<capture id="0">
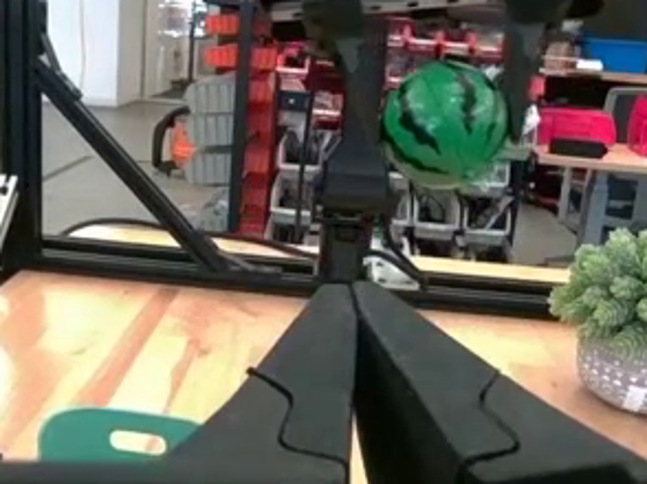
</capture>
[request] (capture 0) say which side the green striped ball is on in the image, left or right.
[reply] right
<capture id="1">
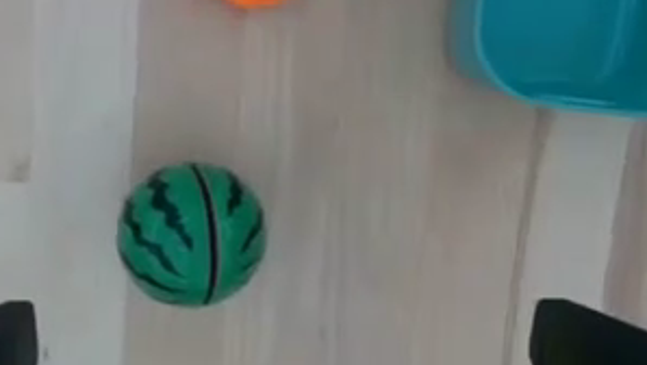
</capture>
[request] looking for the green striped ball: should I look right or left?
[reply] left
